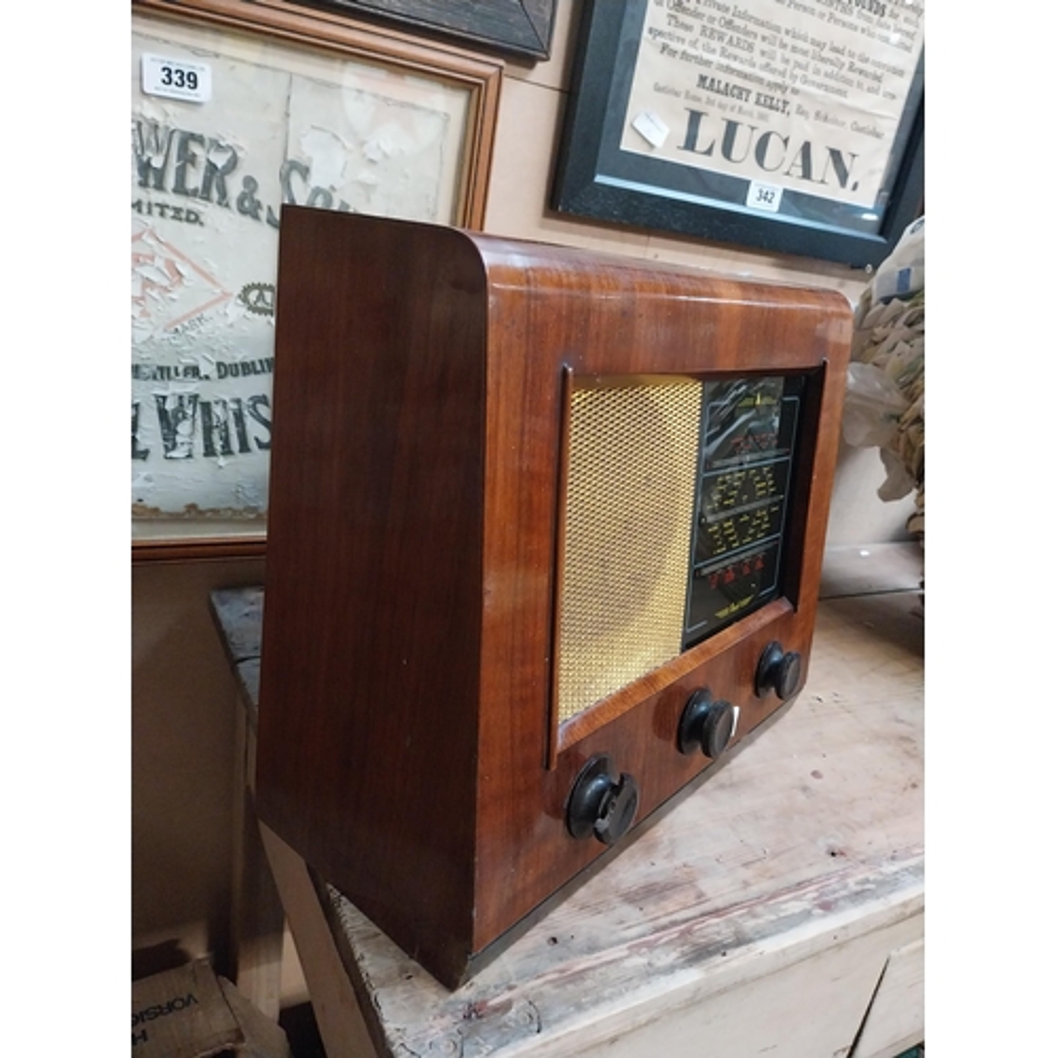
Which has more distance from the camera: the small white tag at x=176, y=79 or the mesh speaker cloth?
The small white tag.
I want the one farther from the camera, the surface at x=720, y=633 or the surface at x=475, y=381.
The surface at x=720, y=633.
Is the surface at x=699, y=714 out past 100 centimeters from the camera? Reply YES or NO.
NO.
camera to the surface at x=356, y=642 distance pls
Approximately 68.4 centimeters.
